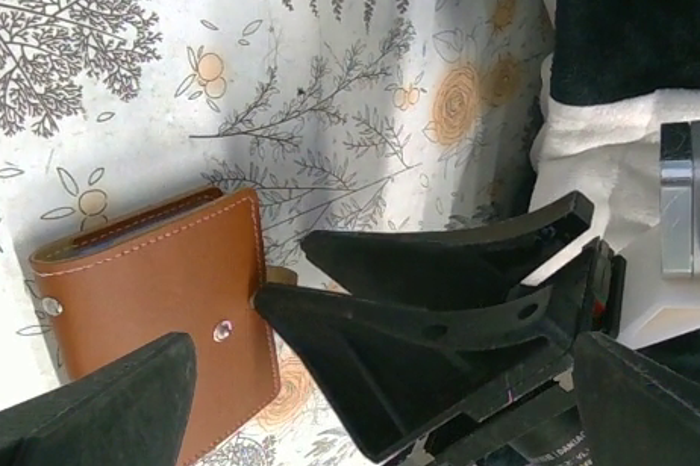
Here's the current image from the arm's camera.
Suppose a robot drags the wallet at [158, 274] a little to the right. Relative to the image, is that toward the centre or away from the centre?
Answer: toward the centre
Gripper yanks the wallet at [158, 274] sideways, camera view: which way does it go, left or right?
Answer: right
